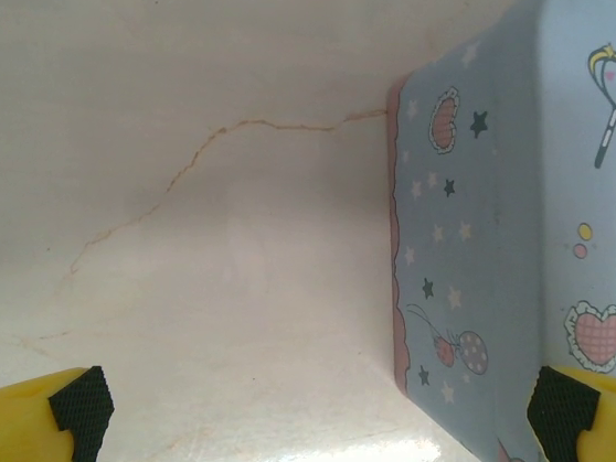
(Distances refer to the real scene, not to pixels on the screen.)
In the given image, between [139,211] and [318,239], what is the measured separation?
5.9 centimetres

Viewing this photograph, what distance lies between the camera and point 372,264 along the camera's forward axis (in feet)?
0.520

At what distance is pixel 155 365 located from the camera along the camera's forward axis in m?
0.140

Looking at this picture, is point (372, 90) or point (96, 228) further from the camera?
point (372, 90)

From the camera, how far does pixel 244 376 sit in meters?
0.148

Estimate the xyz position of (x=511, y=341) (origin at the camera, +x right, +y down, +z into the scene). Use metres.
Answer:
(0.046, 0.025, 0.096)

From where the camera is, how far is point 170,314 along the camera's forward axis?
14.0cm

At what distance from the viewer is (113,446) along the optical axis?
0.452 ft

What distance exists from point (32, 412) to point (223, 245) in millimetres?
78

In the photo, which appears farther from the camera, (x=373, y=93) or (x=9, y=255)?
(x=373, y=93)

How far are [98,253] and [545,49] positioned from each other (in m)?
0.128

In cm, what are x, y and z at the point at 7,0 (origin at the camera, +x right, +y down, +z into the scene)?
(-8.6, -6.6, 12.3)

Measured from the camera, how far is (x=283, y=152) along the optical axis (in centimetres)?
14.7

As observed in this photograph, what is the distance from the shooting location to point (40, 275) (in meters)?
0.129

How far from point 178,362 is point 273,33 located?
0.113 metres

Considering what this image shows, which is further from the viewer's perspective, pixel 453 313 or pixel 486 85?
pixel 453 313

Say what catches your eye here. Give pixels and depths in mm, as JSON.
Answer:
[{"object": "thin crack", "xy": [202, 151], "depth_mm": 140}]

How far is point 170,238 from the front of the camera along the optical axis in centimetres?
13.9
